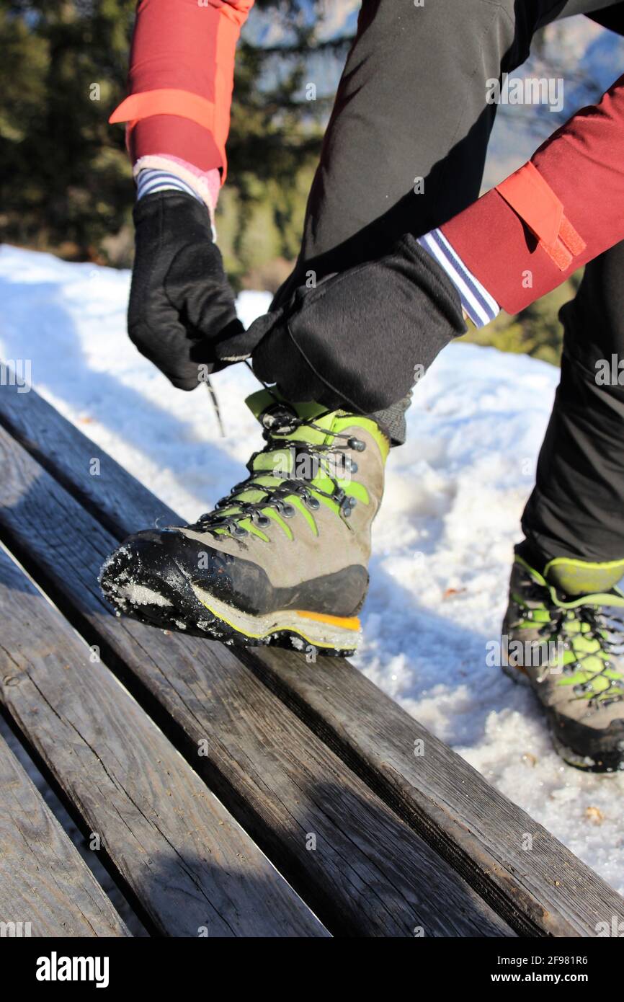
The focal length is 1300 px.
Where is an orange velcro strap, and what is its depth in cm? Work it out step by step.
Position in the image: (542, 215)
Opposite edges: (515, 171), (572, 261)
Size in pixels = √((572 - 515)² + (261 - 171)²) = 107 px
Real size ≈ 9.2 cm
Distance from the camera = focal length · real size / size in pixels = 1300 · 9.2 / 107 = 111.8 cm
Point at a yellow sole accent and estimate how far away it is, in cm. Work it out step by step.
Position in the image: (285, 623)
Opposite edges: (202, 603), (357, 637)
Size in pixels = √((357 - 202)² + (637 - 603)²) = 159 px
Real size ≈ 16.1 cm
Distance from the camera = focal length · real size / size in pixels = 1300 · 16.1 / 159 = 131.6 cm
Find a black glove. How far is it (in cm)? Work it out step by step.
Position in the image: (359, 333)
Opposite edges: (259, 377), (454, 289)
Size in pixels = √((454 - 259)² + (377 - 289)²) = 214 px
Real size ≈ 18.9 cm
Distance from the camera = focal length · real size / size in pixels = 1300 · 18.9 / 214 = 114.8 cm
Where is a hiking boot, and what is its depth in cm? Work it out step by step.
Position in the image: (269, 540)
Opposite edges: (162, 626), (387, 442)
Size in pixels = √((387 - 162)² + (626 - 442)²) = 291 px
Real size ≈ 29.2 cm
Distance from the camera = focal length · real size / size in pixels = 1300 · 29.2 / 291 = 130.4 cm
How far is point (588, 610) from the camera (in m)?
1.523
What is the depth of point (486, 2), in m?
1.287
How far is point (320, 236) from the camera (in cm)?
136.3
